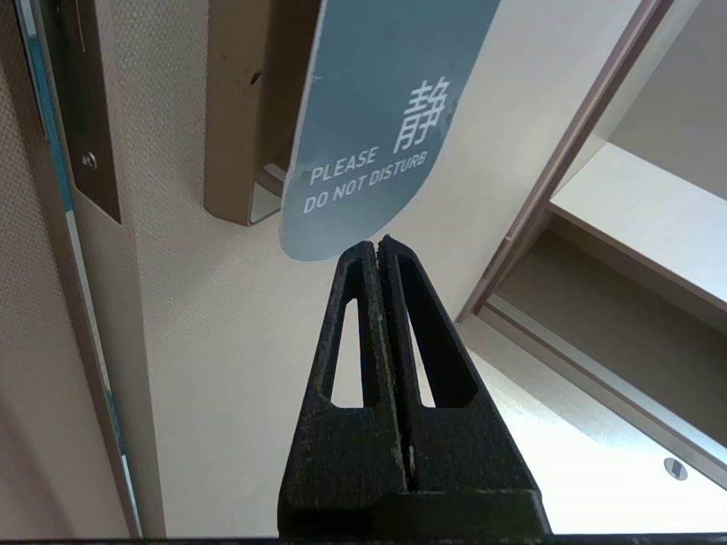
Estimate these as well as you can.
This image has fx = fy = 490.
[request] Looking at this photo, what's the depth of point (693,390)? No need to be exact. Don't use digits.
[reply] One thousand three hundred seven millimetres
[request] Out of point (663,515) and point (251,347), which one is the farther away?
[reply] Point (663,515)
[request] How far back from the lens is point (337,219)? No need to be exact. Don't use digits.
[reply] One hundred eighty-five millimetres
